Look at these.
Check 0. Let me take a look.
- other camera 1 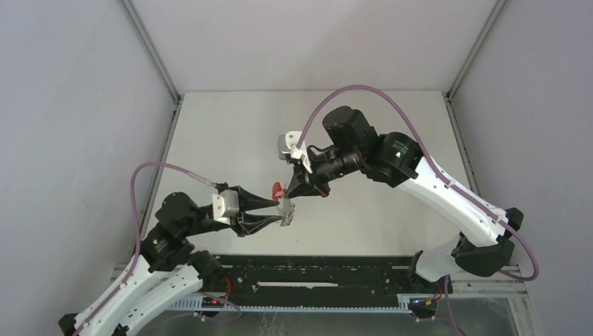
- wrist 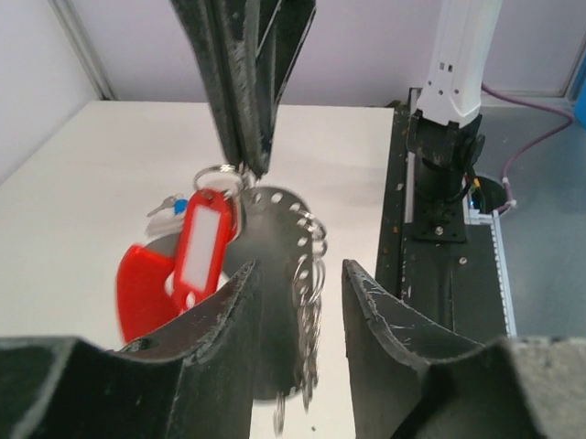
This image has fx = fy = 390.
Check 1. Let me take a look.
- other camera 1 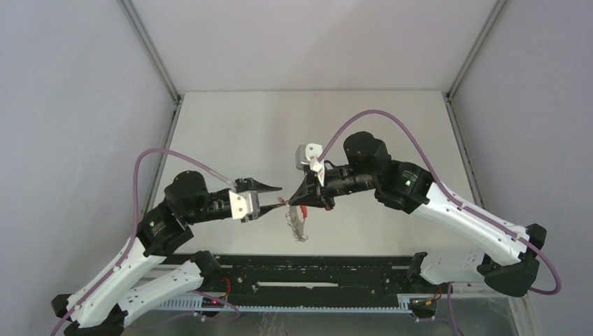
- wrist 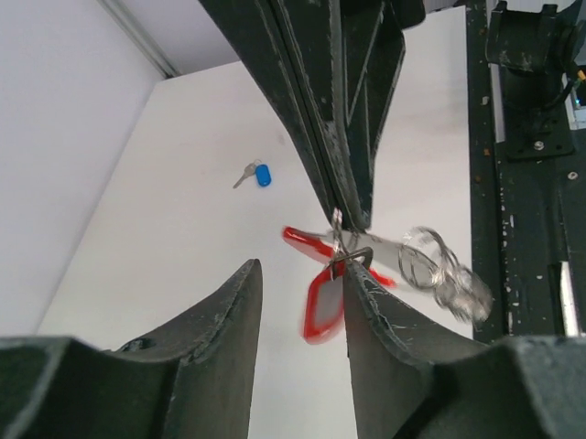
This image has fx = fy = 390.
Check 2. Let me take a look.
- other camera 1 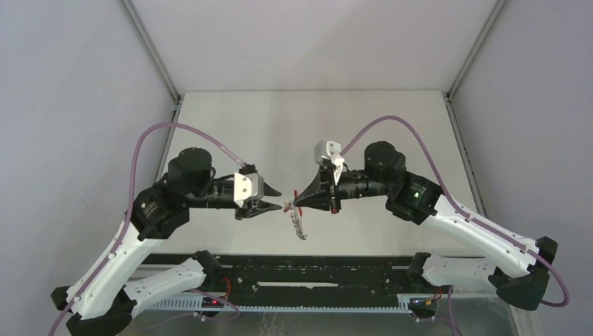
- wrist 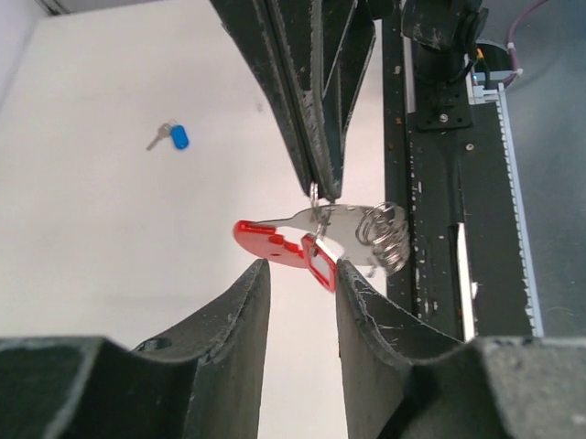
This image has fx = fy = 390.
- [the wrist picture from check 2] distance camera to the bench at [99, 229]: 60 cm
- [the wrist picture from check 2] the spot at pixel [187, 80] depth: 67 cm
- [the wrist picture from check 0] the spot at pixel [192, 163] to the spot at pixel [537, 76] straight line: 67 cm
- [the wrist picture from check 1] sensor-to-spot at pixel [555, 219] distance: 42 cm
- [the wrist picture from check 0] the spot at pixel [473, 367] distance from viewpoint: 4 cm
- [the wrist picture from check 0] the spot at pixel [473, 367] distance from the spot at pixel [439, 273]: 49 cm
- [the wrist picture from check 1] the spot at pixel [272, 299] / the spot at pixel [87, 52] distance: 66 cm
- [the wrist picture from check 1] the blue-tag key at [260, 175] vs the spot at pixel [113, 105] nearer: The blue-tag key at [260, 175]
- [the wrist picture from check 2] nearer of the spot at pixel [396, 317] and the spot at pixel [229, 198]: The spot at pixel [396, 317]
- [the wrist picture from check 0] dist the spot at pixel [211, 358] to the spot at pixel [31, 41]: 96 cm
